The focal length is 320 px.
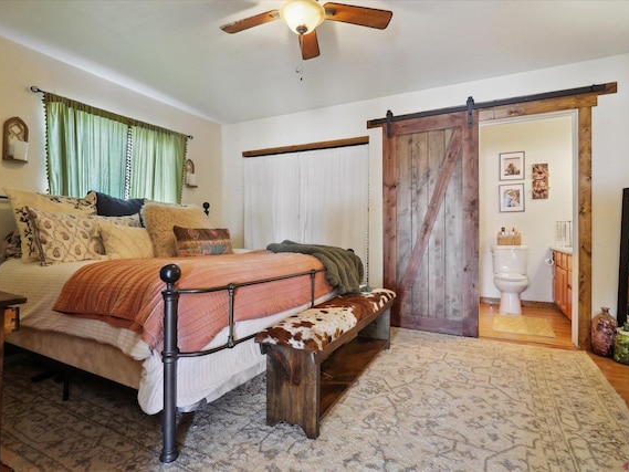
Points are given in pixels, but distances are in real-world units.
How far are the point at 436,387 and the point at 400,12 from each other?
245 cm

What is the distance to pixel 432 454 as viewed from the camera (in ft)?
4.51

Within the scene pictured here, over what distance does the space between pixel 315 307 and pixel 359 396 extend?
0.57 metres

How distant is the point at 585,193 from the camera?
272cm

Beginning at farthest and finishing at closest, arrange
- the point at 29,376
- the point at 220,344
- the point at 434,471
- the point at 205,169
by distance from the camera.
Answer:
the point at 205,169, the point at 29,376, the point at 220,344, the point at 434,471

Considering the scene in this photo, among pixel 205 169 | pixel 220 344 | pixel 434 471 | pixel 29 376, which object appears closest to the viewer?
pixel 434 471

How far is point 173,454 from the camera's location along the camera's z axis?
1322mm

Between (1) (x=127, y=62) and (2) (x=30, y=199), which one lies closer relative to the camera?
(2) (x=30, y=199)

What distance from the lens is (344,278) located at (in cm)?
253

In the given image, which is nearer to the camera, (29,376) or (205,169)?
(29,376)

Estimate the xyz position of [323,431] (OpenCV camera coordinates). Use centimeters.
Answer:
(4, 93, 154)

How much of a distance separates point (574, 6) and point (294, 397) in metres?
2.91

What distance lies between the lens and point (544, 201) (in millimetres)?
4354

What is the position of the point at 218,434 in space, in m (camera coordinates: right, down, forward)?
(-0.45, 0.93, 1.52)

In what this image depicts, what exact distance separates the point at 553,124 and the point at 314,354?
466 centimetres

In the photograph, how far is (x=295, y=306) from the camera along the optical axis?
2088 mm

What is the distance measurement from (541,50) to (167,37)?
2943 millimetres

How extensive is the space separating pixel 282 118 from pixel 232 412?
3445mm

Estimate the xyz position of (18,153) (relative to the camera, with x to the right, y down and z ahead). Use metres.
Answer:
(-2.29, -0.64, 2.50)

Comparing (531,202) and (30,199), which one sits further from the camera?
(531,202)

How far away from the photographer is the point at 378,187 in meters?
3.56

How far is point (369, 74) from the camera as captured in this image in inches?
119

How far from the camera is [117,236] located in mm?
2348
